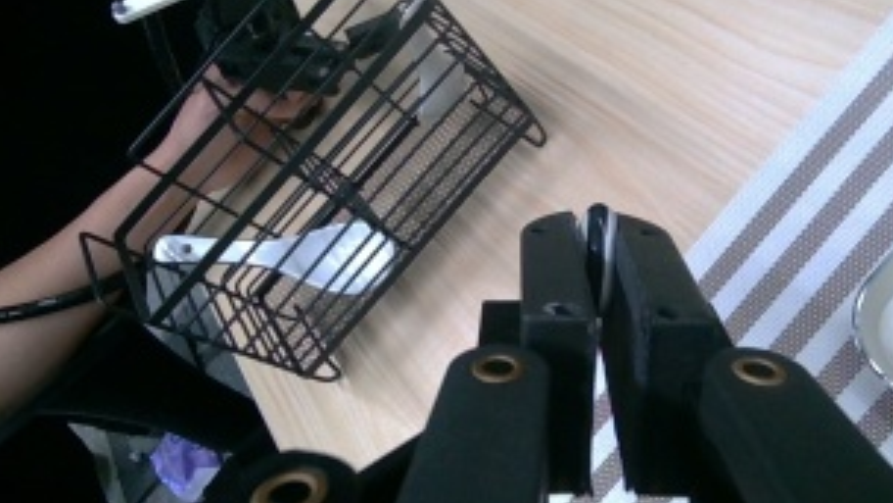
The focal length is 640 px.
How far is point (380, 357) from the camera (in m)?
0.386
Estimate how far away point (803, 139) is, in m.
0.315
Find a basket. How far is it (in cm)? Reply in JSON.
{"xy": [436, 136], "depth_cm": 44.0}
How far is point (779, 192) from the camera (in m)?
0.310
